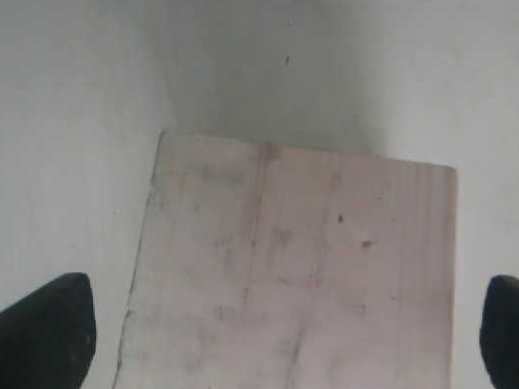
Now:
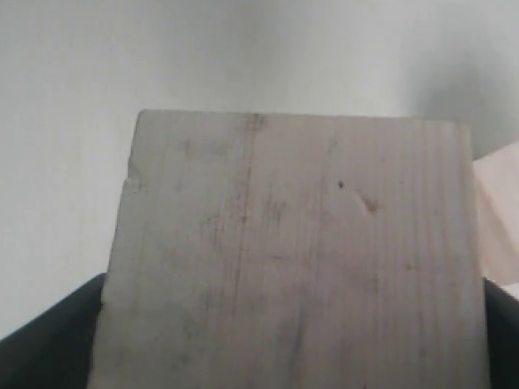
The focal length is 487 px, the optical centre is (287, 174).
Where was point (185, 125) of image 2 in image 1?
moved
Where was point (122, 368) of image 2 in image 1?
moved
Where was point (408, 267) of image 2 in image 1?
moved
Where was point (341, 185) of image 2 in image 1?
moved
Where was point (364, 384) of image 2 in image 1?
moved
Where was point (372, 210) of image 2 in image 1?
moved
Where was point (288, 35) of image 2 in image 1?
out of view
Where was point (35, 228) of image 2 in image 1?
[68, 176]
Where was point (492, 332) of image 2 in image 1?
on the gripper
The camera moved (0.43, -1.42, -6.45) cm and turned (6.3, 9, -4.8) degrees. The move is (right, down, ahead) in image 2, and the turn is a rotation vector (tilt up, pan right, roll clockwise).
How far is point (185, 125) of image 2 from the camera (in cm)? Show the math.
In image 1: it moved, so can't triangulate
Depth ≈ 11.3 cm
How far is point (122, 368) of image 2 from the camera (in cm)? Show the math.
In image 1: it moved, so can't triangulate
Depth ≈ 9.5 cm
